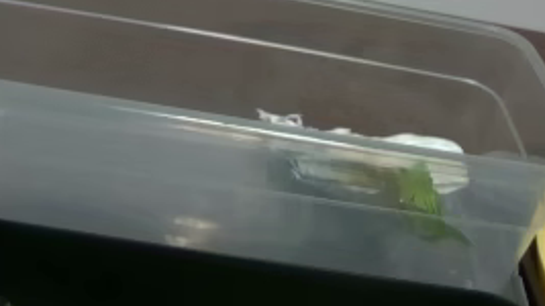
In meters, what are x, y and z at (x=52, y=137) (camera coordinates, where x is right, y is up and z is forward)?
(-0.081, 0.006, 0.248)

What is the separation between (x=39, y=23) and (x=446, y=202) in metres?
0.23

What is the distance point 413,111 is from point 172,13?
144 mm

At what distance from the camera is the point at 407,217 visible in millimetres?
263

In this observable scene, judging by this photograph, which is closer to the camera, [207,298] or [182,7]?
[207,298]

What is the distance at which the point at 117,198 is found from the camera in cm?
26.6

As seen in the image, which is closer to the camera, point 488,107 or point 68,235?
point 68,235

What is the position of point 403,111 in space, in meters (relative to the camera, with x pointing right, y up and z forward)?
(0.074, 0.024, 0.374)

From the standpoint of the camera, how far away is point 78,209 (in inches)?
10.66

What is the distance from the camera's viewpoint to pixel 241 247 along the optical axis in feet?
0.92

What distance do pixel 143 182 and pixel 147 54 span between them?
12.3 centimetres

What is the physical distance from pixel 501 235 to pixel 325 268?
73mm

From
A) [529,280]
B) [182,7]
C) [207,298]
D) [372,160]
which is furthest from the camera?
[182,7]

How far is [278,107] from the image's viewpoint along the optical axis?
37.7 centimetres

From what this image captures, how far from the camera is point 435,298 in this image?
0.27 m

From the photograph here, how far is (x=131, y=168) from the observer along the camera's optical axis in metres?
0.26

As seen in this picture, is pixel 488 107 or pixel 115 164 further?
pixel 488 107

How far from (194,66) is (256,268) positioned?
0.14 m

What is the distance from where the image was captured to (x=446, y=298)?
0.27 meters

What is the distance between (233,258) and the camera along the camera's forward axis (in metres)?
0.27

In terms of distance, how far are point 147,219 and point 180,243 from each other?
1.8 cm

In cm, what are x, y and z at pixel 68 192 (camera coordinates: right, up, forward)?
(-8.0, -1.5, 26.6)

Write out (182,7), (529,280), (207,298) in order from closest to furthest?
1. (207,298)
2. (529,280)
3. (182,7)
